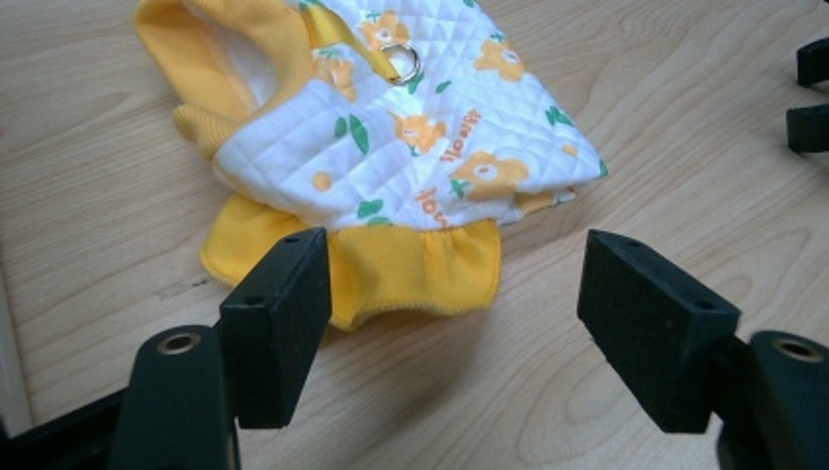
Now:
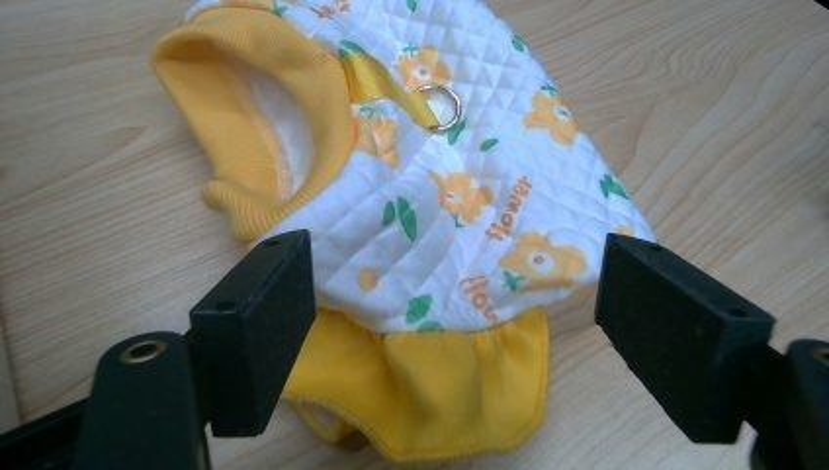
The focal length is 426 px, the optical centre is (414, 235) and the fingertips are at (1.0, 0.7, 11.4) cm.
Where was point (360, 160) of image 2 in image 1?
[315, 85]
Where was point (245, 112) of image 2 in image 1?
[220, 70]
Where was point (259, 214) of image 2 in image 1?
[223, 129]
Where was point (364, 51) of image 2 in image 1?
[324, 6]
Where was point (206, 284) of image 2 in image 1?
[185, 218]
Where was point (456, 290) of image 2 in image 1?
[409, 201]
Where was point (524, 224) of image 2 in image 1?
[473, 145]
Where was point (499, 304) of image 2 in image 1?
[448, 211]
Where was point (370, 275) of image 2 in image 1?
[324, 178]
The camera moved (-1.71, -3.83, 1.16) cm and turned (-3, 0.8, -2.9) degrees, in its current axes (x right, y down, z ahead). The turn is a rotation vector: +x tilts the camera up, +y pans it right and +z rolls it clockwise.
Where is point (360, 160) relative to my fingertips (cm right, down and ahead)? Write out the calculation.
In image 1: (315, 85)
Lens distortion: small
With the camera's turn undone = (315, 85) rotated by (3, -0.8, 2.9) degrees = (315, 54)
Parallax in y = 54 - 160 = -106 px
Pixels from centre = 54 - 235 = -181 px
Depth = (focal length * move down - pixels from centre * move ahead) / parallax = (426 * (-3.83) - (-181) * 1.16) / (-106) = (-1631.58 - (-209.96)) / (-106) = -1421.62 / (-106) = 13.4 cm
Right of the camera = (x - centre x) * depth / focal length = (360 - 414) * 13.4 / 426 = -1.7 cm
Down from the camera = (y - centre y) * depth / focal length = (160 - 235) * 13.4 / 426 = -2.4 cm
Offset = (right, down, depth) - fingertips = (-1.7, -2.4, 13.4) - (1.0, 0.7, 11.4) = (-2.7, -3.1, 2.0) cm
Would the fingertips close on that exact spot? no
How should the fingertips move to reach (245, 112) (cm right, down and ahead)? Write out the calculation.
In image 1: (220, 70)
Lens distortion: small
With the camera's turn undone = (220, 70) rotated by (3, -0.8, 2.9) degrees = (218, 32)
Parallax in y = 32 - 112 = -80 px
Pixels from centre = 32 - 235 = -203 px
Depth = (focal length * move down - pixels from centre * move ahead) / parallax = (426 * (-3.83) - (-203) * 1.16) / (-80) = (-1631.58 - (-235.48)) / (-80) = -1396.1 / (-80) = 17.5 cm
Right of the camera = (x - centre x) * depth / focal length = (245 - 414) * 17.5 / 426 = -6.9 cm
Down from the camera = (y - centre y) * depth / focal length = (112 - 235) * 17.5 / 426 = -5.1 cm
Offset = (right, down, depth) - fingertips = (-6.9, -5.1, 17.5) - (1.0, 0.7, 11.4) = (-7.9, -5.8, 6.1) cm
Would the fingertips close on that exact spot? no
